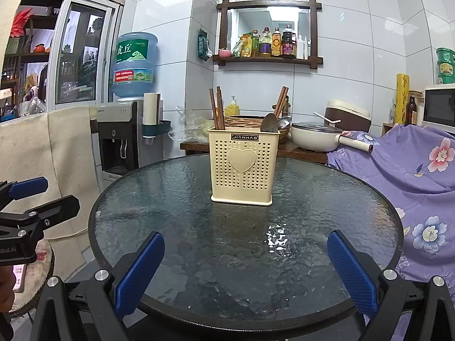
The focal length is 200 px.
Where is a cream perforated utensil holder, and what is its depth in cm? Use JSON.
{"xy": [242, 153], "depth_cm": 39.9}
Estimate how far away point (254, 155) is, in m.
0.398
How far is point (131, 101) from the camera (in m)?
0.867
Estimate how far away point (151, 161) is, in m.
1.119
